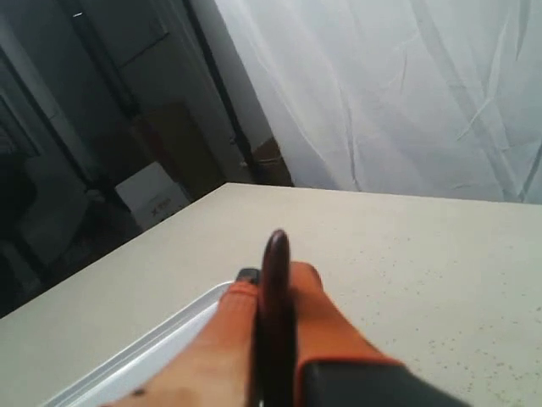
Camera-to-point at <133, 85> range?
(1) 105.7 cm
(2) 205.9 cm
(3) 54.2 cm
2
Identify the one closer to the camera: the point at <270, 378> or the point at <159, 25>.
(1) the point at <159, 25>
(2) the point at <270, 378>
2
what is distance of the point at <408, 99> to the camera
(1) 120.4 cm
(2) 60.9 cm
2
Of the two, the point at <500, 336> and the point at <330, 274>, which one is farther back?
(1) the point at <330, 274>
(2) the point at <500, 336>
1
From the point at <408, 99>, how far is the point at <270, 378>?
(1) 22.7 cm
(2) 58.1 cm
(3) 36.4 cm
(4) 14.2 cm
2
